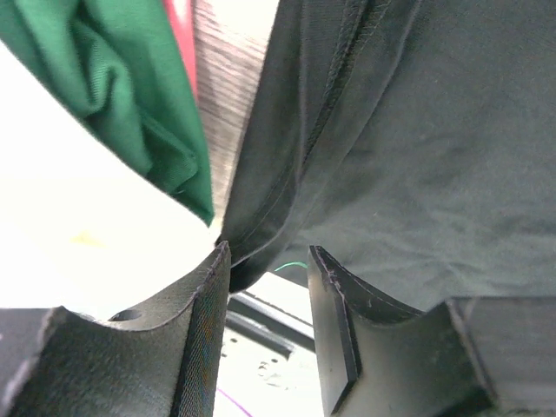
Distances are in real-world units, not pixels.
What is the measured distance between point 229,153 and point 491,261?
13.6 centimetres

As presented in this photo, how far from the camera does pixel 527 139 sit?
11.6cm

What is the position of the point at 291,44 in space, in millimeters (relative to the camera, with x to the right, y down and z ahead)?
(4, -57, 116)

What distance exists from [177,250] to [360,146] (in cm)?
8.6

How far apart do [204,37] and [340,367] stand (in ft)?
0.449

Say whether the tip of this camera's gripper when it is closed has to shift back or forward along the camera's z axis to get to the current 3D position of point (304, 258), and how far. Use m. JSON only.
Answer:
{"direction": "forward", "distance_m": 0.059}

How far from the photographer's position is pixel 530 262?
0.485 ft

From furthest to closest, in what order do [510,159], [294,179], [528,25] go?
[294,179], [510,159], [528,25]

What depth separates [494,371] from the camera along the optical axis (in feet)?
0.102

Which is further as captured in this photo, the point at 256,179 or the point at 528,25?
the point at 256,179

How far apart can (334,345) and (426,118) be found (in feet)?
0.283

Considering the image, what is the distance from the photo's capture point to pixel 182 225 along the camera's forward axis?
136 millimetres

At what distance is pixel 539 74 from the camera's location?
10.5 cm

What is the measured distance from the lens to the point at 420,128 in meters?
0.125

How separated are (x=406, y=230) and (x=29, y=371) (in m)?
0.149

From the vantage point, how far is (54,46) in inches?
4.04

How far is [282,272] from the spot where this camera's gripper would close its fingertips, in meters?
0.081

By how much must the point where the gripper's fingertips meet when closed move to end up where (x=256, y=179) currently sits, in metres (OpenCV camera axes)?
(-0.007, -0.032, 0.003)

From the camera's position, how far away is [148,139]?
14.4 centimetres

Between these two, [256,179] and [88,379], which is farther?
[256,179]

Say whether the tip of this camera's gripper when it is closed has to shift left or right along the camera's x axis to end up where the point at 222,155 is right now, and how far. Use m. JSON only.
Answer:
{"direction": "left", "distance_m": 0.027}

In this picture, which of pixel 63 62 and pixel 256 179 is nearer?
pixel 63 62

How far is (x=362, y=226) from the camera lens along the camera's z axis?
163mm

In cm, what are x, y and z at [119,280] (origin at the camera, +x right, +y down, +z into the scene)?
(-6.4, 2.8, 13.7)

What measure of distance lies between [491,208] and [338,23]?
9.3cm

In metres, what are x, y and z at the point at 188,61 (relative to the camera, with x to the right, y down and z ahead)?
(-0.039, -0.064, 0.144)

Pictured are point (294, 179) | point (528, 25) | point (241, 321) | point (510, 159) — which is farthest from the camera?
point (241, 321)
